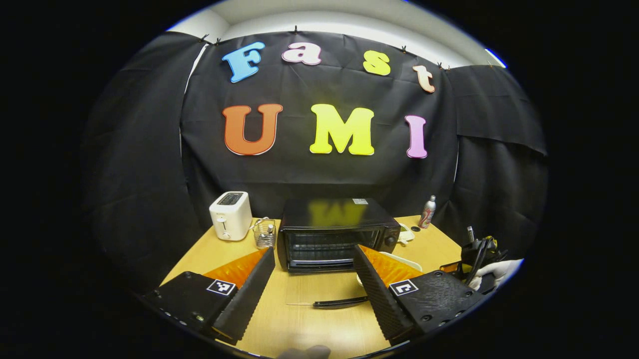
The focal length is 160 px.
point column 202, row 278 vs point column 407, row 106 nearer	point column 202, row 278
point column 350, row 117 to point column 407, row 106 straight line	42 centimeters
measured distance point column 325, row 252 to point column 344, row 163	54 centimeters
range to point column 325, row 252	50 centimeters
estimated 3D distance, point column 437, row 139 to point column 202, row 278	128 centimeters
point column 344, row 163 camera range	85 centimeters
